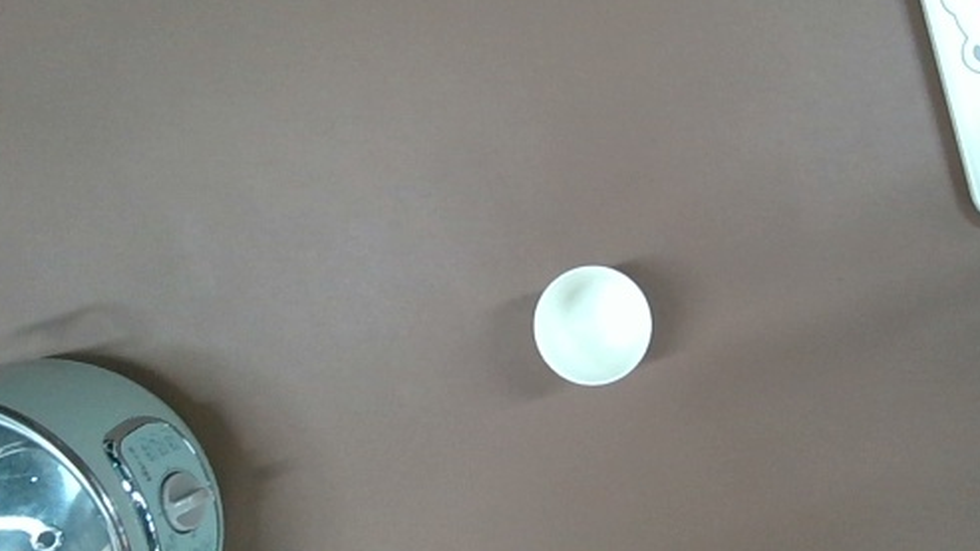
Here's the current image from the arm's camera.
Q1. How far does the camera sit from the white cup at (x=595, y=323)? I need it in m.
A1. 0.561 metres, roughly.

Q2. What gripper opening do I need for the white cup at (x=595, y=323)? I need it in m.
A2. roughly 0.078 metres

